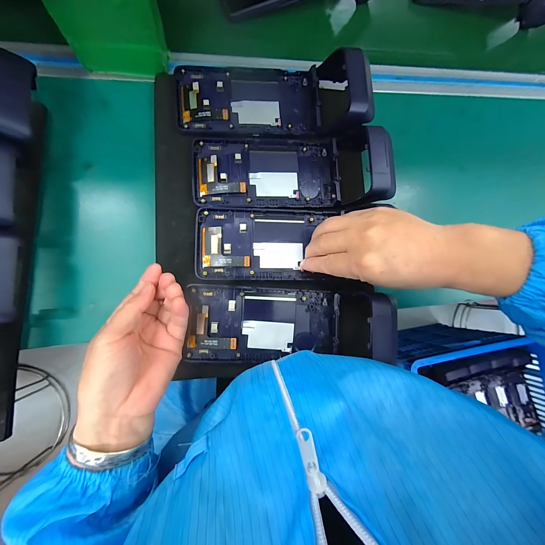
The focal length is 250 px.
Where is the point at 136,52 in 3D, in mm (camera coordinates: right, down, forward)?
(-147, -238, 274)

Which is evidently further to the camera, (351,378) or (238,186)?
(238,186)

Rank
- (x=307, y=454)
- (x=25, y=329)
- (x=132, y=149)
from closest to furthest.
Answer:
1. (x=307, y=454)
2. (x=25, y=329)
3. (x=132, y=149)

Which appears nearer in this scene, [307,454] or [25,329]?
[307,454]

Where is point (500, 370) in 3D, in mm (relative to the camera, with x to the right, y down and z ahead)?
(694, 298, 774)

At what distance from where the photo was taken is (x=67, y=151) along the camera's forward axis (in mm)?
290

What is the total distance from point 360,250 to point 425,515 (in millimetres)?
162

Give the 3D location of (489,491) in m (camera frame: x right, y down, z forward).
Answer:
(0.121, 0.122, 0.142)

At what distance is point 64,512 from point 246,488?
13.2 cm

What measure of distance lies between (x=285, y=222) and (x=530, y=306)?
0.221m

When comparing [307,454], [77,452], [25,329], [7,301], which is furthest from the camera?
[25,329]

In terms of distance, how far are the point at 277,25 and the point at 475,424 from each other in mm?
506

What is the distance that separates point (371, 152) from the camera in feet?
0.874

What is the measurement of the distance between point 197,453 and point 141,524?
4.8cm

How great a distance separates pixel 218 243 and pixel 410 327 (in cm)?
119.9

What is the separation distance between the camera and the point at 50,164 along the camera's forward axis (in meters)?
0.283

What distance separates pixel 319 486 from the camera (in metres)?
0.137

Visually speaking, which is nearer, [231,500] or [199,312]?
[231,500]

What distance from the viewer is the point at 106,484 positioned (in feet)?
0.617

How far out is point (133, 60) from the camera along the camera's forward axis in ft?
0.923

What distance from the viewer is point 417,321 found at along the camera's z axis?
118.3 cm

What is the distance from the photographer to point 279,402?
18.6 centimetres

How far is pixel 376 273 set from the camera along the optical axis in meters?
0.201
